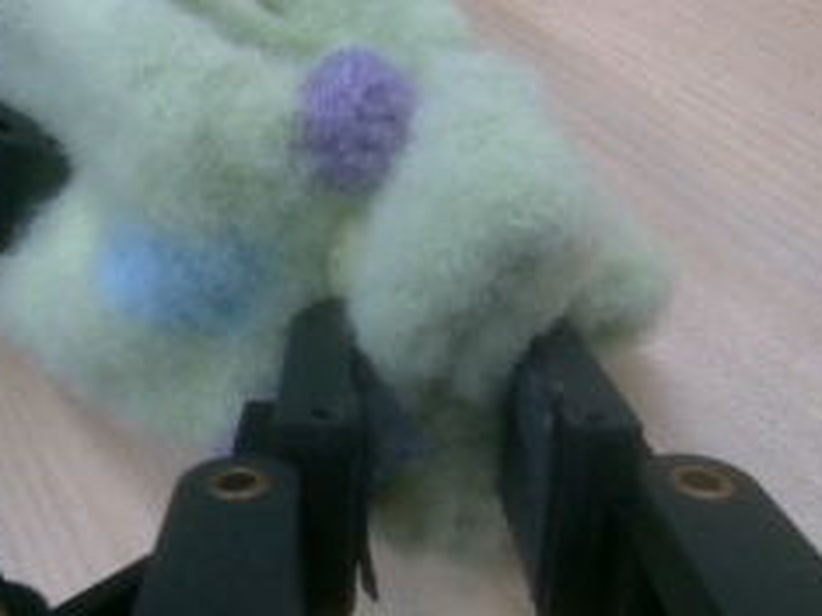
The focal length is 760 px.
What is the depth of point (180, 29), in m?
0.10
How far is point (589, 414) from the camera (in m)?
0.07
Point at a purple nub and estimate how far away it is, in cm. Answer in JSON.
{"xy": [355, 89], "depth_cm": 8.7}
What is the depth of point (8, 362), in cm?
17.1
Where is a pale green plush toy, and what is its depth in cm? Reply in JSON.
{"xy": [313, 152], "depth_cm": 8.8}
